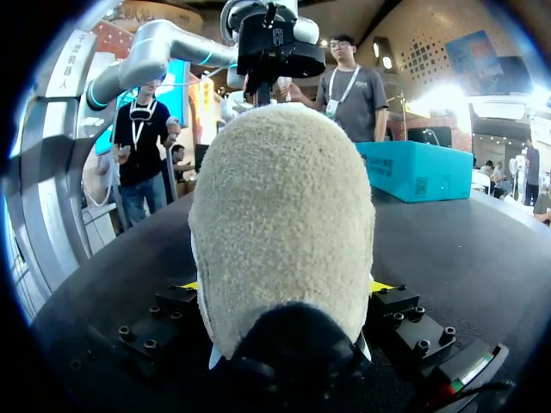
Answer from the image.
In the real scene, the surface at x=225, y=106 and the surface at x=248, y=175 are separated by 1.466 m, point to point.
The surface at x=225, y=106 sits 1.177 m from the camera.
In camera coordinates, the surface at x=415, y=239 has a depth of 0.203 m.
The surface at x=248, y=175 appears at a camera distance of 0.047 m.
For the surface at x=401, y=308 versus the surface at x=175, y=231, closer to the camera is the surface at x=401, y=308.
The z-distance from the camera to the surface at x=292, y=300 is 0.043 m.
